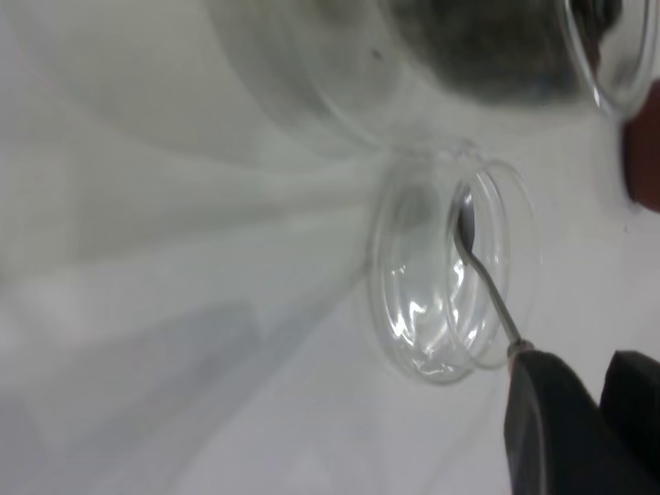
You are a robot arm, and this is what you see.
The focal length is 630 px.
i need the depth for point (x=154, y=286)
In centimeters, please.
15.2 cm.

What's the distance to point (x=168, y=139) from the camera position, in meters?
0.154 m.

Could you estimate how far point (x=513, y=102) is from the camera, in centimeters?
15.4 cm.

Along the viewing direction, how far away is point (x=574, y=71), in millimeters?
136 mm.

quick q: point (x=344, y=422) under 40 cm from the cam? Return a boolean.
True

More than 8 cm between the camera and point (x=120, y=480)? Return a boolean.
True

